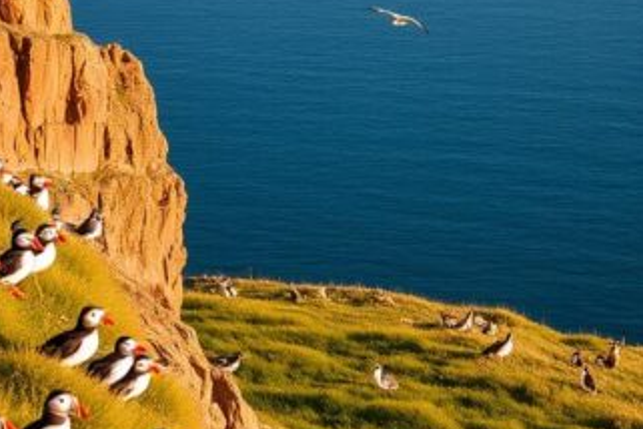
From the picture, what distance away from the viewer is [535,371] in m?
54.6

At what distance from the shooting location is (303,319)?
2433 inches

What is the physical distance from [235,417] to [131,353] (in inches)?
366

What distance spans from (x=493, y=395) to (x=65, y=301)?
33978 mm

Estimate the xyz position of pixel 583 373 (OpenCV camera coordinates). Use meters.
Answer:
(11.45, 6.95, 53.50)

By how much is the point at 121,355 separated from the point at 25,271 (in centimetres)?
290

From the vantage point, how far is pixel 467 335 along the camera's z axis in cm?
5995

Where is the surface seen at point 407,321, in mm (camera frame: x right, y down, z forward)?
(4508, 5617, 64085)

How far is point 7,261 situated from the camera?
59.1ft

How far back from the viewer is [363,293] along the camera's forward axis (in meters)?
74.1

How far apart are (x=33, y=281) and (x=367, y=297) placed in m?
54.3

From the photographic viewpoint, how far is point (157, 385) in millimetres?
17875

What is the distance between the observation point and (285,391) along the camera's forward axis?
49.1 m

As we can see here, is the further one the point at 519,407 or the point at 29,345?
the point at 519,407

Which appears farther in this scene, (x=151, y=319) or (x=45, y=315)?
(x=151, y=319)

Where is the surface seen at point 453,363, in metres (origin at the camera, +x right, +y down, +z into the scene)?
(5.90, 6.67, 54.68)

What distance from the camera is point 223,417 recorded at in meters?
24.8

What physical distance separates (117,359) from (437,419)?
3241 centimetres

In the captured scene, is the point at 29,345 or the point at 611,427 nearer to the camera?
the point at 29,345

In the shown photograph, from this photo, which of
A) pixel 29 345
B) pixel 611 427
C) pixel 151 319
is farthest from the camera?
pixel 611 427

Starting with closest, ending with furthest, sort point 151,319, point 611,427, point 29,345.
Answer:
1. point 29,345
2. point 151,319
3. point 611,427

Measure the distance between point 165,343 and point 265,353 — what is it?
29.7 metres

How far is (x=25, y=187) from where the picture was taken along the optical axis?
28.8 m
